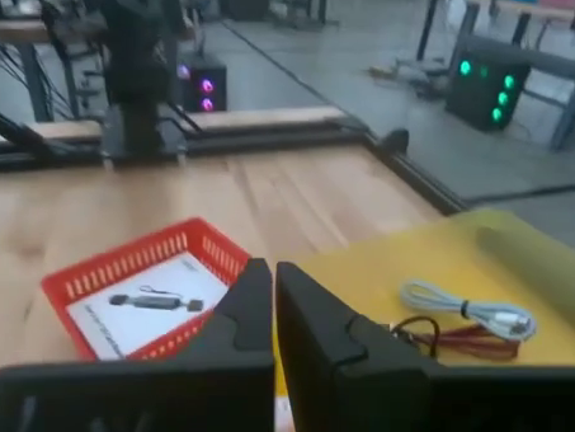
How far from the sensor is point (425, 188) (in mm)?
594

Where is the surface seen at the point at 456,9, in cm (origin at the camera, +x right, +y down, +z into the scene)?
(160.6, -198.1, 412.6)

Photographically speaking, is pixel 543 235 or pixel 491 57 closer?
pixel 543 235

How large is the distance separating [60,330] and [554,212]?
8.063 feet

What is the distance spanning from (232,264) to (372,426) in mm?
321

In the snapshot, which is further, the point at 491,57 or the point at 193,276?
the point at 491,57

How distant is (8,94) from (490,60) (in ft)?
10.409

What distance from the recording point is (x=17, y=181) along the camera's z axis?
543mm

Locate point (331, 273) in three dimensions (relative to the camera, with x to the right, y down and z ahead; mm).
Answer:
(38, 52, 376)

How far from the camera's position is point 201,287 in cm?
35.0

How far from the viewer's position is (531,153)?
2.931m

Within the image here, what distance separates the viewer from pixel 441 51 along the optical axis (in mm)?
4436

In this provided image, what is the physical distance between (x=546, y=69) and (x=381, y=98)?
119.7 centimetres

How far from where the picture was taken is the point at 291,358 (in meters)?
0.086

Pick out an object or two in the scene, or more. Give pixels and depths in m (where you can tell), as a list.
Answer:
- pale cable (471, 310)
- dark red cord (438, 334)
- white printed packet (146, 304): 0.329 m

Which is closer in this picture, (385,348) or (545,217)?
(385,348)

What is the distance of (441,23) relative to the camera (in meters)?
4.490

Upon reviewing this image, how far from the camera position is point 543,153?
115.98 inches
